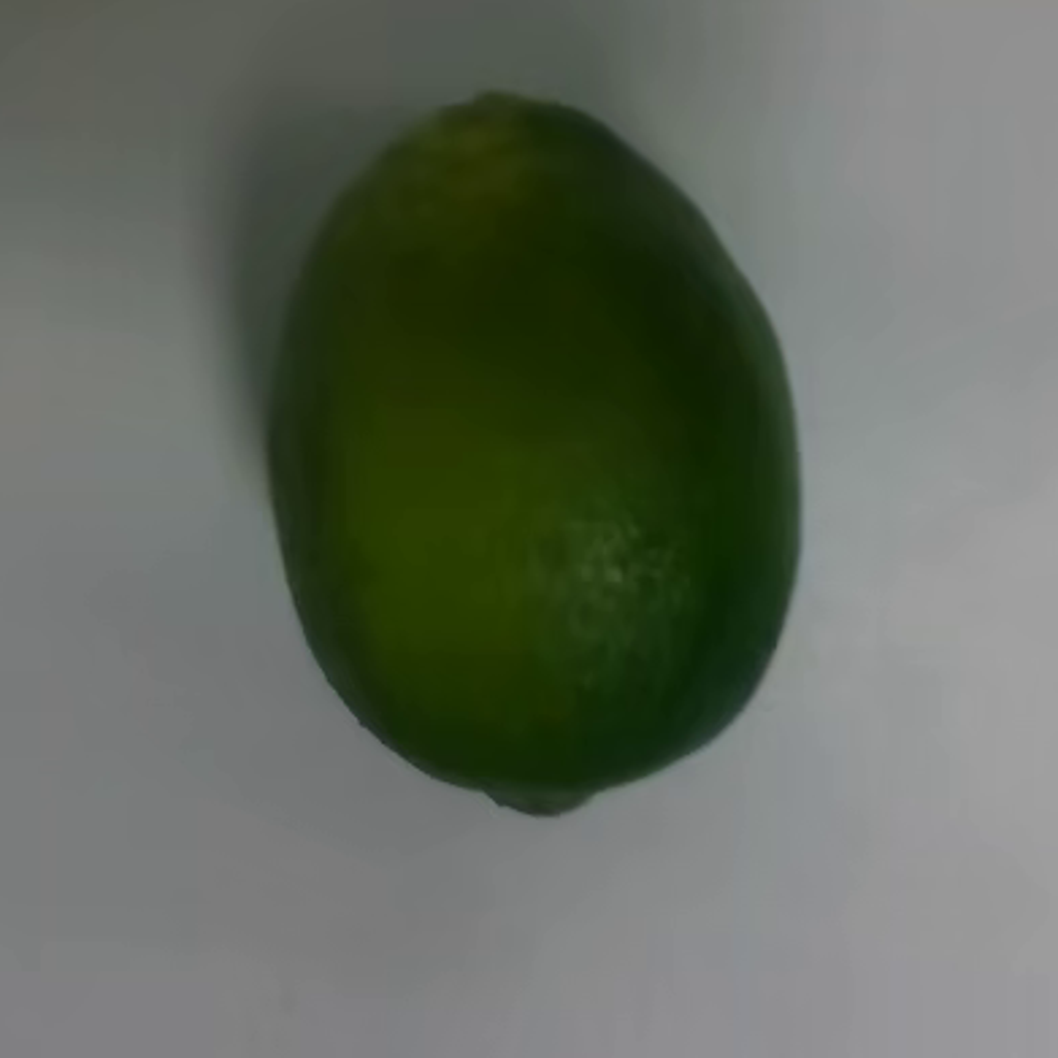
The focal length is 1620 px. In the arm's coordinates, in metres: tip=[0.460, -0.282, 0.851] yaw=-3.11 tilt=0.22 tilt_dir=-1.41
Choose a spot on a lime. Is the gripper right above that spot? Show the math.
Lime: pixel (537, 450)
Going straight down, the gripper lands at: (610, 637)
Offset right in the image ≈ -0.008 m
Offset up in the image ≈ 0.019 m
Image right, in the arm's axes = (cos(yaw), sin(yaw)) = (cos(-3.11), sin(-3.11)) = (-1.000, -0.032)
Image up, in the arm's axes = (-sin(yaw), cos(yaw)) = (0.032, -1.000)
Move = offset right × image right + offset up × image up = -0.008 × (-1.000, -0.032) + 0.019 × (0.032, -1.000) = (0.009, -0.019) m
New position = tip + move = (0.460, -0.282) + (0.009, -0.019) = (0.469, -0.301) m
Length of the move = √(0.009² + (-0.019)²) = 0.021 m
Lined up (within 0.02 m)? 0.021 ≥ 0.02, so no
